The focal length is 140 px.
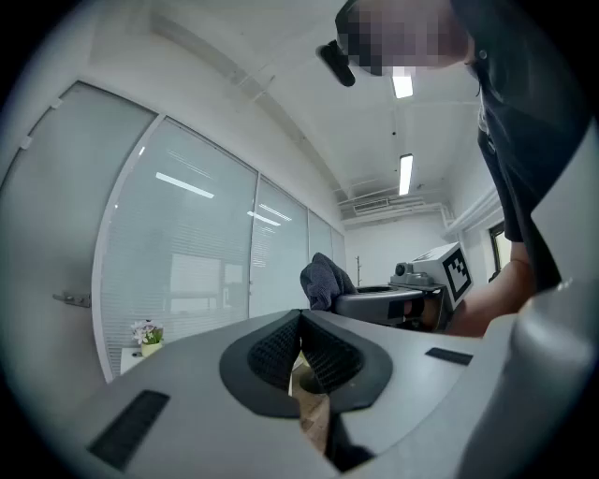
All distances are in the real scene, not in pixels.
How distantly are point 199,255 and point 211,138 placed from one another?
1003 mm

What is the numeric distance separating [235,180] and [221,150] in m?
0.31

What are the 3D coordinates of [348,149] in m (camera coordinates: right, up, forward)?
(0.834, 1.550, 2.092)

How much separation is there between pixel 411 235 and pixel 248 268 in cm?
351.2

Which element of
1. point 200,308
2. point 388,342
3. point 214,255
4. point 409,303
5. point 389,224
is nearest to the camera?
point 388,342

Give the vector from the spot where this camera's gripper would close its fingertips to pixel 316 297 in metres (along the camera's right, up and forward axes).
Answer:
(0.008, 0.000, 0.014)

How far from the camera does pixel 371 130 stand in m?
1.71

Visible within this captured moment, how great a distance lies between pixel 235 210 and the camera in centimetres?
113.5

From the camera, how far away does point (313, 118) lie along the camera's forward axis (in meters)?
1.63

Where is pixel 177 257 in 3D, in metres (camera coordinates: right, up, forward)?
(-0.772, -0.112, 0.727)

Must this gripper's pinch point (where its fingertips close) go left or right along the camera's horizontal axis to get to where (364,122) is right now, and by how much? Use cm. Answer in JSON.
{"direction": "right", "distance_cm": 94.2}

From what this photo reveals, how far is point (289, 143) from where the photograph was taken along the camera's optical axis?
2.00 m

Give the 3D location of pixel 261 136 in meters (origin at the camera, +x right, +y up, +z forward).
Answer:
(-0.469, 1.290, 1.486)

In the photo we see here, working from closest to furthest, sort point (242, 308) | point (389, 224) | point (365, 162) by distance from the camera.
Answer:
1. point (242, 308)
2. point (365, 162)
3. point (389, 224)

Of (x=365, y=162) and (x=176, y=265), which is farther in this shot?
(x=365, y=162)

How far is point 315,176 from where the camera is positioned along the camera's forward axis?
2591mm

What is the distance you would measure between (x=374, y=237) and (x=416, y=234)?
3.356ft

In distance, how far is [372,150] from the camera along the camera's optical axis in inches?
80.49

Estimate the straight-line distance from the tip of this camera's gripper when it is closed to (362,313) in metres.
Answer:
0.05

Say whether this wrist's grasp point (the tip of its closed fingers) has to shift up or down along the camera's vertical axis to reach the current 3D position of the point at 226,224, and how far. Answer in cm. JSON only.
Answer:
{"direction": "up", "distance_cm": 17.5}

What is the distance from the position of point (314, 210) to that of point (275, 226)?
102.0 cm

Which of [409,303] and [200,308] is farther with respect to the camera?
[200,308]

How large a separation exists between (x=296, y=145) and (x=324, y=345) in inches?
105.92

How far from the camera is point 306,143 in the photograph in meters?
2.12

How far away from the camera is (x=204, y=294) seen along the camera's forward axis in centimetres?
83.1

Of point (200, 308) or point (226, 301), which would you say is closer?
point (200, 308)

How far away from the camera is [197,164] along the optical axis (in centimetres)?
88.0
